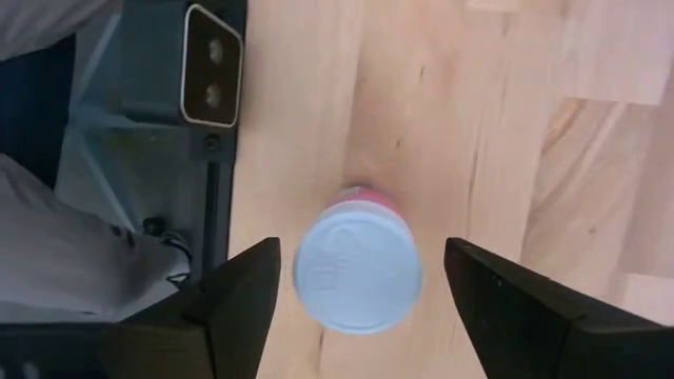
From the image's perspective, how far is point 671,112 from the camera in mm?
149

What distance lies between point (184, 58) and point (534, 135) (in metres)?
0.150

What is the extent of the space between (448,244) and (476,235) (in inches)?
2.68

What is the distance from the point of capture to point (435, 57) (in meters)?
0.156

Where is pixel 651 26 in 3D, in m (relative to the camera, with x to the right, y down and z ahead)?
(0.135, -0.071, 0.145)

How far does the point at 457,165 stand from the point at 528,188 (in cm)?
3.5

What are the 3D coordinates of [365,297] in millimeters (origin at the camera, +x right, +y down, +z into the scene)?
(9, 28, 93)

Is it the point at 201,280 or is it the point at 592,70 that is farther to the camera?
the point at 592,70

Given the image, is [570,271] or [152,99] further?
[570,271]

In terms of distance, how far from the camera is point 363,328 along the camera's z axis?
0.094 metres

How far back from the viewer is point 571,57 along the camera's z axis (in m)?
0.150

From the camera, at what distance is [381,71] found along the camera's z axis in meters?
0.159

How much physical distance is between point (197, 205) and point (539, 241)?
6.76 inches

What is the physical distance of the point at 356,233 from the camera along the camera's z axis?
91 mm

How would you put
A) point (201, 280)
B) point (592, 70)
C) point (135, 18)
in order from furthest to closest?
point (592, 70)
point (135, 18)
point (201, 280)

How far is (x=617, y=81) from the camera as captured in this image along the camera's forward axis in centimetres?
14.9

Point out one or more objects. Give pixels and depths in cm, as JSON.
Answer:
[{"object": "pink bottle", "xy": [358, 268], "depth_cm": 9.2}]

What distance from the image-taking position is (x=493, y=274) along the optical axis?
7.9cm
